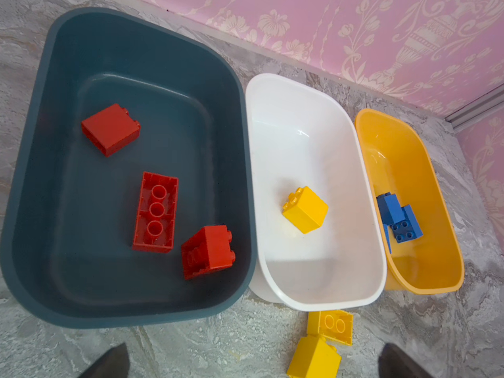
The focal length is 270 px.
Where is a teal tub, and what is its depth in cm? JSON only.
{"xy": [123, 96], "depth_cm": 27.9}
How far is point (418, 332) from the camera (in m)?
0.38
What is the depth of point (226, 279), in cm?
23.1
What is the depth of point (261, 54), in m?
0.42
